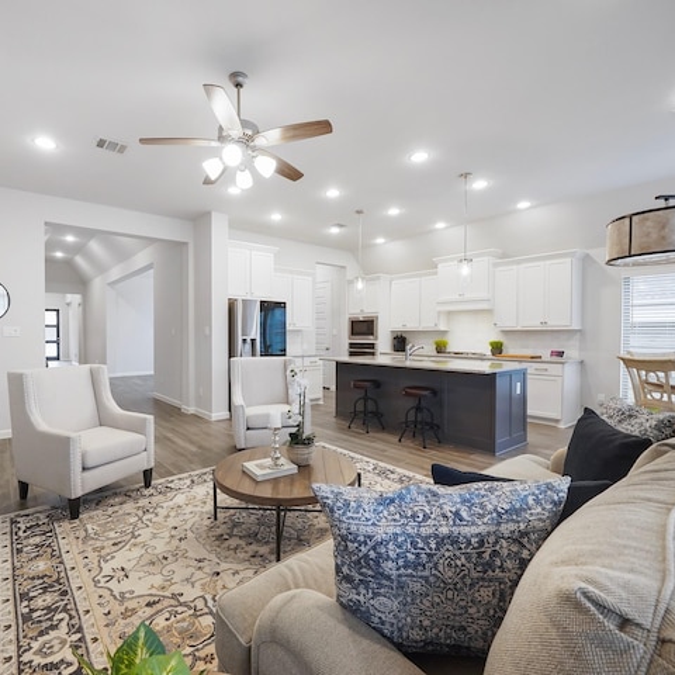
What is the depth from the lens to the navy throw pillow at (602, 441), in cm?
155.0
